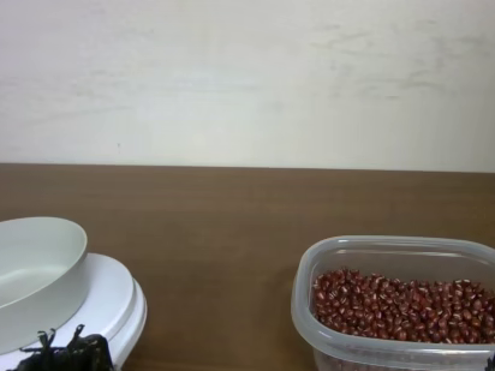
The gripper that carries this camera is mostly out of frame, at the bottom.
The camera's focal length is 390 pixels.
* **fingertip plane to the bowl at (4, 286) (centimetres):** 18.9
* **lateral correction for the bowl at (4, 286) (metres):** left: 0.246
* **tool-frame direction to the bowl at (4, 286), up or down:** down
